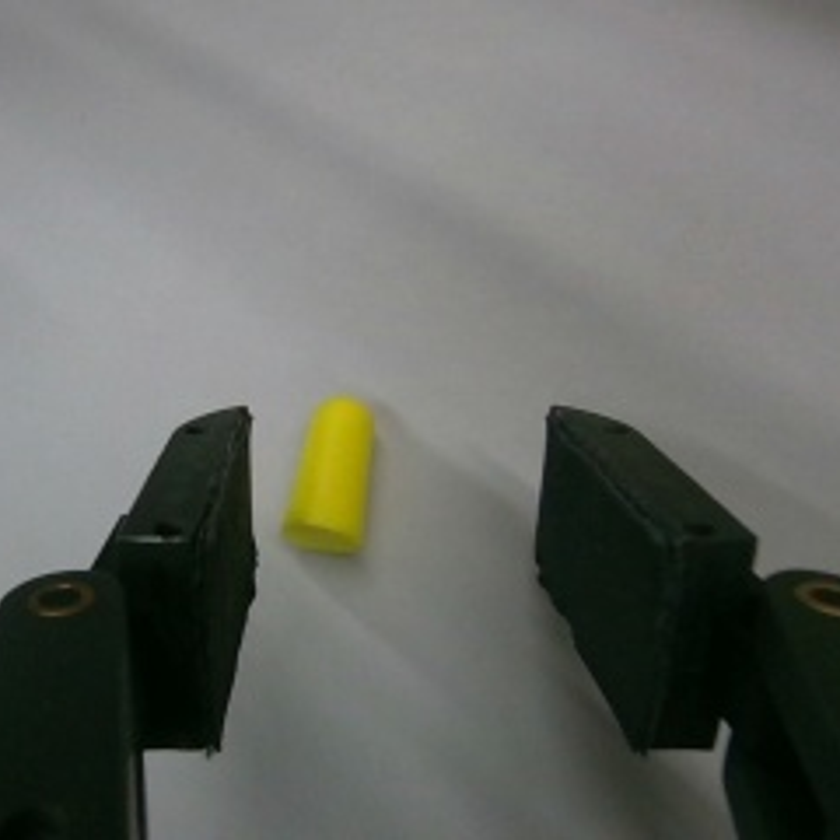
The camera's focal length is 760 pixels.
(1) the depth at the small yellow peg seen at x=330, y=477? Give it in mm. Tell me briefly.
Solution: The z-distance from the camera to the small yellow peg seen at x=330, y=477 is 117 millimetres.
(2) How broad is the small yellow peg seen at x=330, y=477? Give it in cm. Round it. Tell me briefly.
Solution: Edge to edge, the small yellow peg seen at x=330, y=477 spans 1 centimetre.
